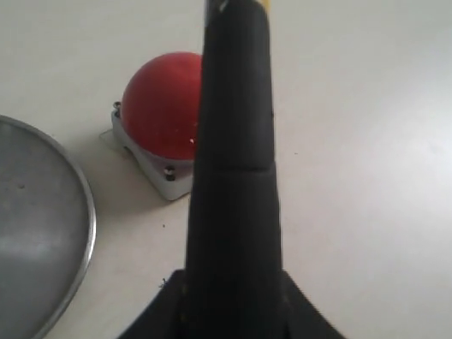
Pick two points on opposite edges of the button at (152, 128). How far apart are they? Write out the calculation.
Real span ≈ 8.7 cm
Opposite edges: (148, 179), (160, 56)
Span in pixels = √((160 - 148)² + (179 - 56)²) = 124 px
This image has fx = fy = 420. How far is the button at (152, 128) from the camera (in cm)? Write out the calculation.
Depth = focal length · real span / span in pixels = 420 · 8.7 / 124 = 29.5 cm
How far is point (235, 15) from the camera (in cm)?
10.3
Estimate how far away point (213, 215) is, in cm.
8.4
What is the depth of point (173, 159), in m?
0.287
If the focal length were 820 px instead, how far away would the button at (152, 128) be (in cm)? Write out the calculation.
Depth = focal length · real span / span in pixels = 820 · 8.7 / 124 = 57.5 cm
